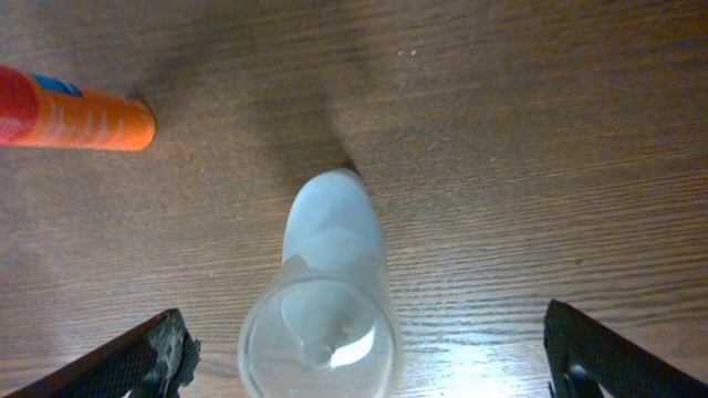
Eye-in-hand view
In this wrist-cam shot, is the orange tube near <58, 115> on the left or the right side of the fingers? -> left
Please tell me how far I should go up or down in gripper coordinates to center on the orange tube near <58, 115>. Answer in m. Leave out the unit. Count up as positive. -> 0.044
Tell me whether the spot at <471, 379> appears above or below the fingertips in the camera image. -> below
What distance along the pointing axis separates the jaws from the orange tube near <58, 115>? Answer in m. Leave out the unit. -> 0.062
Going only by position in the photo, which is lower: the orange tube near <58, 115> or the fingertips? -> the fingertips
